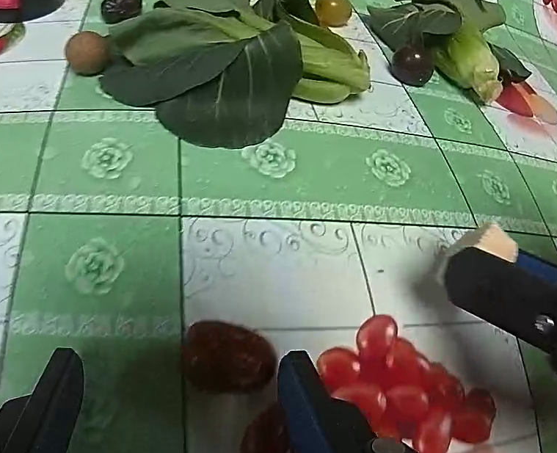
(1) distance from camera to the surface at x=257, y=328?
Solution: 14.6 cm.
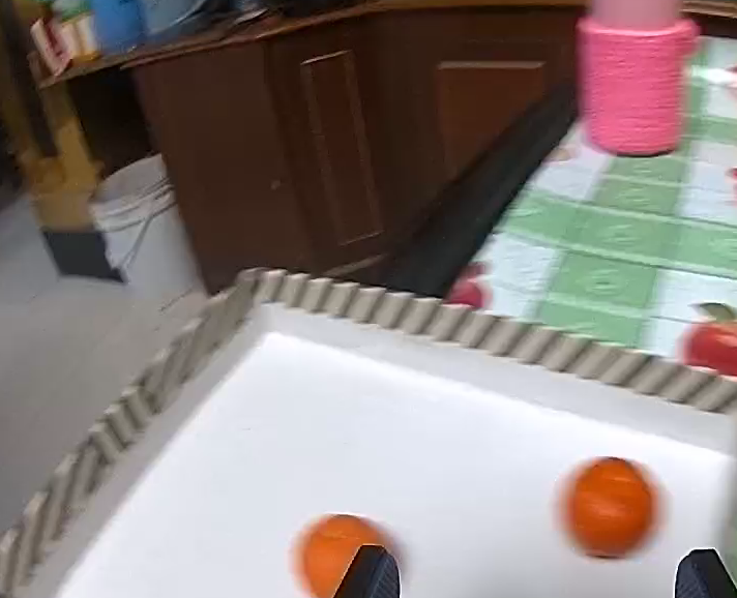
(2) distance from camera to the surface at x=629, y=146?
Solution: 43.7 cm.
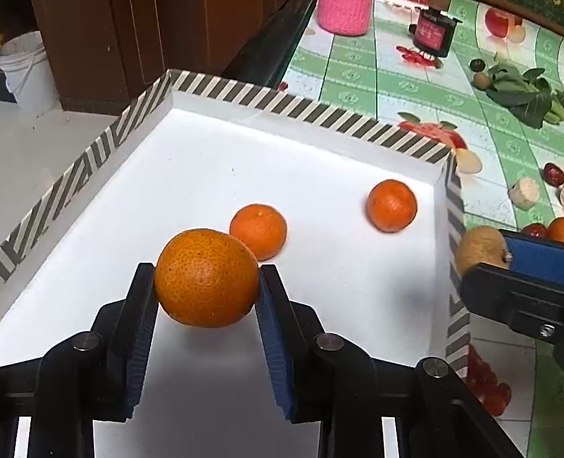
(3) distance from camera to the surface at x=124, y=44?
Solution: 118.5 cm.
